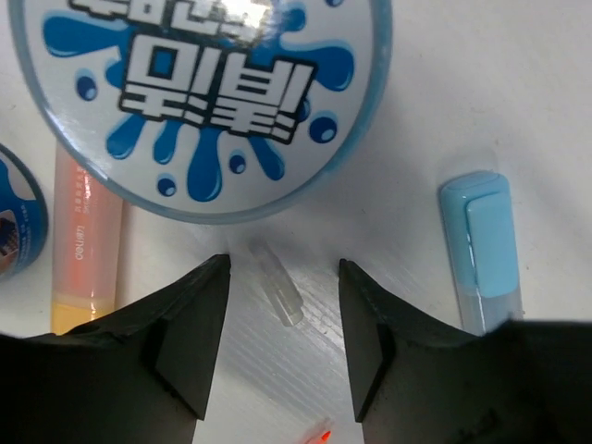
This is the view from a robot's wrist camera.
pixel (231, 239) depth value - 14.7 centimetres
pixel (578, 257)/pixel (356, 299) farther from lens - pixel (578, 257)
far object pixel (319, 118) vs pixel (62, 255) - pixel (62, 255)
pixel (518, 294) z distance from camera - 14.0 centimetres
